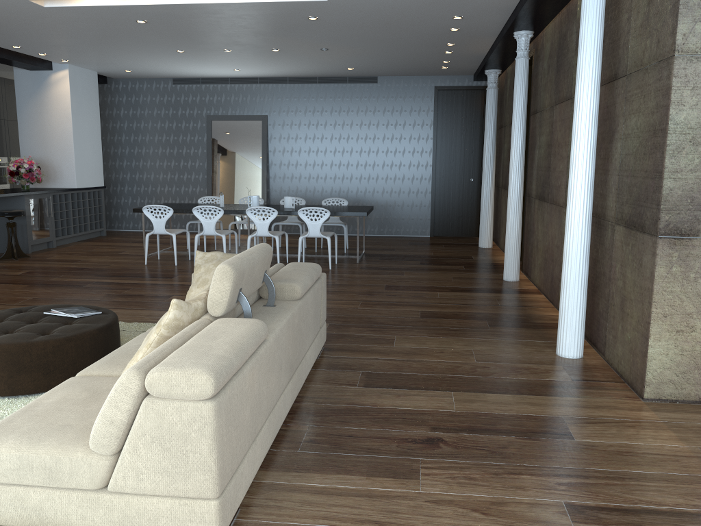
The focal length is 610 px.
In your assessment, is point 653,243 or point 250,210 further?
point 250,210

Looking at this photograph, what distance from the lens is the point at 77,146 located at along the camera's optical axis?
1043 cm

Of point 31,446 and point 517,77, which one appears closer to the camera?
point 31,446

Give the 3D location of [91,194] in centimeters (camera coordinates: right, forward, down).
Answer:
(-472, 1105, -124)

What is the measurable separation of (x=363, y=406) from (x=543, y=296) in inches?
143

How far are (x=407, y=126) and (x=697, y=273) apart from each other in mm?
8400

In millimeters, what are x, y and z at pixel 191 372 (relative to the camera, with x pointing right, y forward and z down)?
(-556, 2122, 384)

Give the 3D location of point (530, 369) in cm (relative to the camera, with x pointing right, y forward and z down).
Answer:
(126, 422, 74)

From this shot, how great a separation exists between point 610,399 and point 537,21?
14.3ft

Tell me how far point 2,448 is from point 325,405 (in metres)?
1.77

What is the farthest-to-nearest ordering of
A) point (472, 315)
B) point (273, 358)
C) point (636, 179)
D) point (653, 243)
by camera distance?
1. point (472, 315)
2. point (636, 179)
3. point (653, 243)
4. point (273, 358)

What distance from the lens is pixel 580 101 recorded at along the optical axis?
4.21 m

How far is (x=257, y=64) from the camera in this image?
1001 cm

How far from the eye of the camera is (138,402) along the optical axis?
2159 mm

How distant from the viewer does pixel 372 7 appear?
631cm

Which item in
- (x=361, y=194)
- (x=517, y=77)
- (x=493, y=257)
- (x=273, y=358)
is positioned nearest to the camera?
(x=273, y=358)

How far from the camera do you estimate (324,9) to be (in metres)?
6.38

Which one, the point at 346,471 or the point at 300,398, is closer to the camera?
the point at 346,471

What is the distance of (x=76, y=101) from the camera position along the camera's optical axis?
34.0 feet

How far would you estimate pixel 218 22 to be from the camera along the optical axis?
7.01 m

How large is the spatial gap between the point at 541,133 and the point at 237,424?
570 cm

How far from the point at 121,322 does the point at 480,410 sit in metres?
3.29

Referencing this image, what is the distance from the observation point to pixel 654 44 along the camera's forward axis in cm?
363
